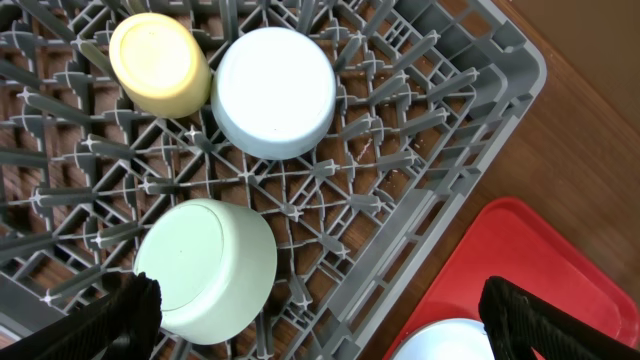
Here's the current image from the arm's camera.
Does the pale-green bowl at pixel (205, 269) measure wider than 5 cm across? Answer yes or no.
yes
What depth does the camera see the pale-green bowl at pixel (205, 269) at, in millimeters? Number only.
232
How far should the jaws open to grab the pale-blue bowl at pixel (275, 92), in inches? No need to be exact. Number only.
4
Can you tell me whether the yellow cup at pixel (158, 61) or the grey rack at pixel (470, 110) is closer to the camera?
yellow cup
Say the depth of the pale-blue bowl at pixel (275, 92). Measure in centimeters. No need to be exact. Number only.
27
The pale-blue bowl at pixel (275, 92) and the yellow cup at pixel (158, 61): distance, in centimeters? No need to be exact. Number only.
9
